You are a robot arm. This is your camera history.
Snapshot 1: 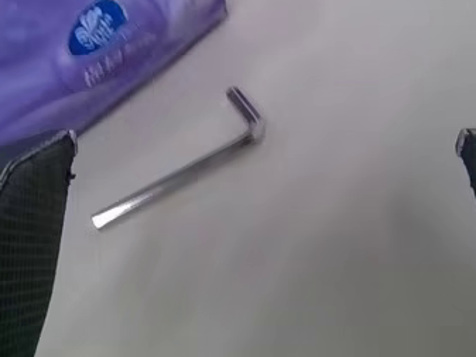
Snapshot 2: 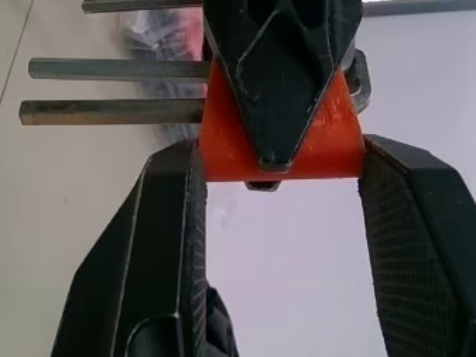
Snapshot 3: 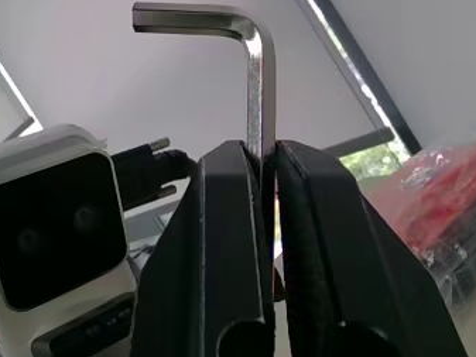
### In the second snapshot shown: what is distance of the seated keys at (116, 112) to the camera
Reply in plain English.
Along the camera's viewing axis, the seated keys at (116, 112) is 10.6 cm out.

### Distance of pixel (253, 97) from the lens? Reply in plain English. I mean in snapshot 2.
The camera sees pixel (253, 97) at a depth of 9.3 cm.

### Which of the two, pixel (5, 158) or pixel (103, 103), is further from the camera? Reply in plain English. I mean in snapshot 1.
Of the two, pixel (5, 158) and pixel (103, 103), the farther is pixel (103, 103).

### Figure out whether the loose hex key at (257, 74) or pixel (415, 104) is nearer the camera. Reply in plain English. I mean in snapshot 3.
Between the loose hex key at (257, 74) and pixel (415, 104), the nearer to the camera turns out to be the loose hex key at (257, 74).

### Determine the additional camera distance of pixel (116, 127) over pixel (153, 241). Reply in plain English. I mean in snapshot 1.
Pixel (116, 127) is more remote from the camera than pixel (153, 241) by 3.9 cm.

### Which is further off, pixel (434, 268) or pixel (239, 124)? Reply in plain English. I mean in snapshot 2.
Out of pixel (434, 268) and pixel (239, 124), the one further from the camera is pixel (239, 124).

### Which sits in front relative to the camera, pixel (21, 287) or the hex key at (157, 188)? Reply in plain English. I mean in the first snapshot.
Comparing pixel (21, 287) and the hex key at (157, 188), the smaller distance from the camera belongs to pixel (21, 287).

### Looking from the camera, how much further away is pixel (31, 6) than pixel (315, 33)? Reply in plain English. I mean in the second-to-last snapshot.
Along the optical axis, pixel (31, 6) is offset behind pixel (315, 33) by 26.2 cm.

